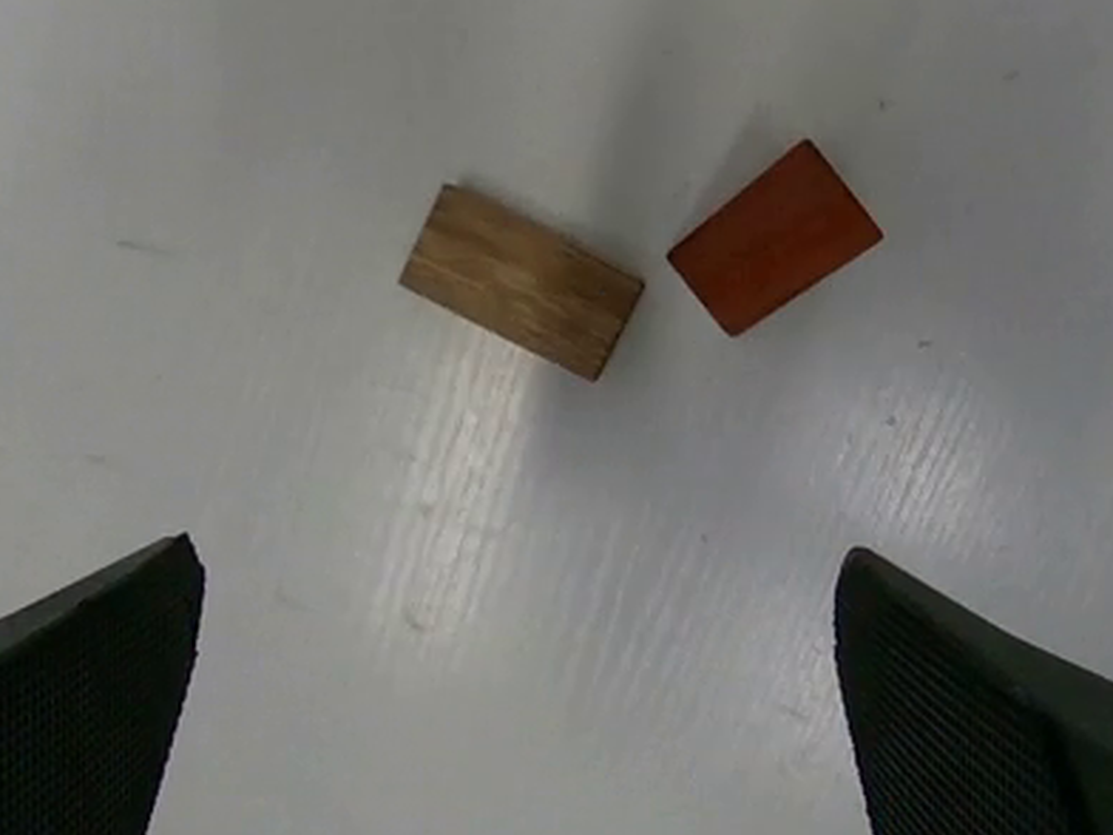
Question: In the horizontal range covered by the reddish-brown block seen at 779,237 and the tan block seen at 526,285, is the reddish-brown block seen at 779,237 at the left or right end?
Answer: right

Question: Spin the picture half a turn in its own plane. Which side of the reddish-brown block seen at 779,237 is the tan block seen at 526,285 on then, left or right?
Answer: right

